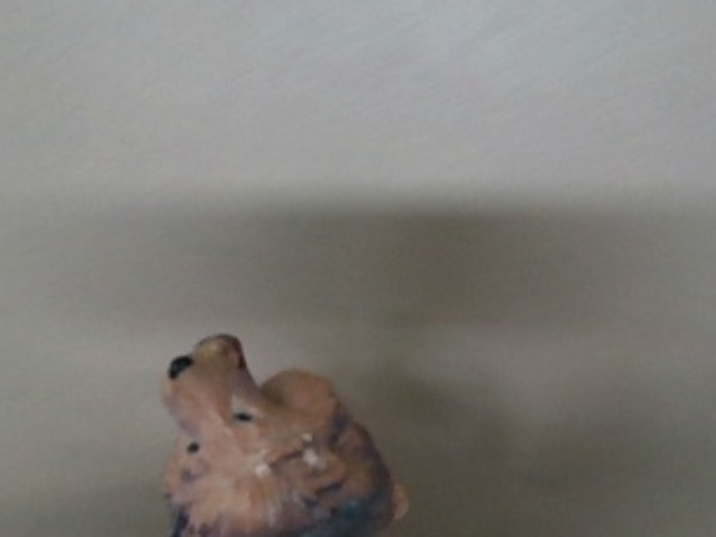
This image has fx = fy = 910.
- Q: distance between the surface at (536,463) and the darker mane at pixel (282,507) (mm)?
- 106 mm
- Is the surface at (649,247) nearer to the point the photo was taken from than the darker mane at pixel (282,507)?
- nope
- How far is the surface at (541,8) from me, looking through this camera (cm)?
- 20.4 cm
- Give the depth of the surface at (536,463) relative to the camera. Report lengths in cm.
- 22.2 cm
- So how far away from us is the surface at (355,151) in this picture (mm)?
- 212 mm
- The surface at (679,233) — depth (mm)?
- 210 mm
